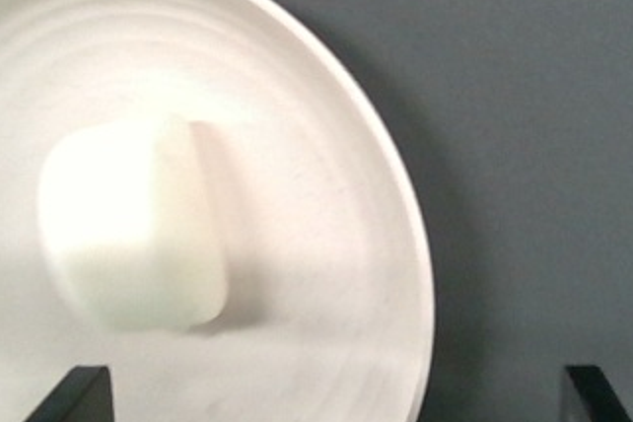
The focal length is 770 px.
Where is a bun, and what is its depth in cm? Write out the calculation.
Pixel: (131, 225)
Edges: (113, 120), (145, 329)
Size in pixels = sqrt((145 - 113)^2 + (329 - 120)^2) = 211 px
True size: about 6.1 cm
Depth = focal length * true size / size in pixels = 770 * 6.1 / 211 = 22.3 cm
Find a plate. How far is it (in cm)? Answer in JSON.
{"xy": [308, 239], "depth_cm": 23.1}
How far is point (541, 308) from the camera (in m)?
0.228
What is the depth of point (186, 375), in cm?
24.6
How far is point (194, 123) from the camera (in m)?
0.236
